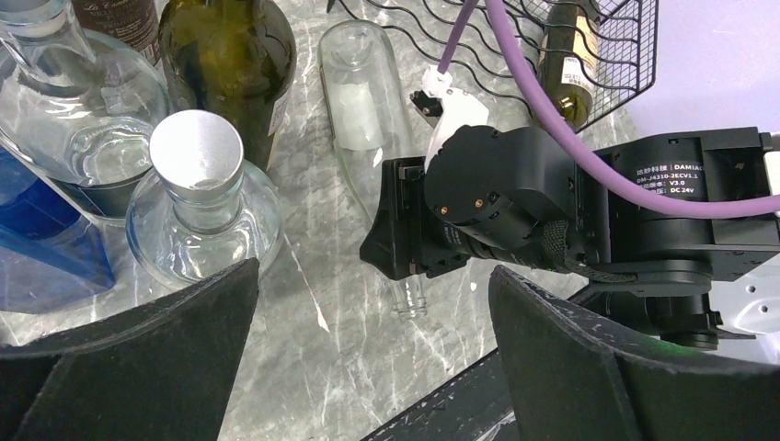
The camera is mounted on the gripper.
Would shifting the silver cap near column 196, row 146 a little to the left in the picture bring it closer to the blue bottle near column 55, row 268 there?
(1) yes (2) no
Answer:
(1) yes
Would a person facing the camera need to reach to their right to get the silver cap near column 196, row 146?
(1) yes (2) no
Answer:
(1) yes
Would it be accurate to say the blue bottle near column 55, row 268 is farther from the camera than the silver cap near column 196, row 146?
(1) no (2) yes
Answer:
(2) yes
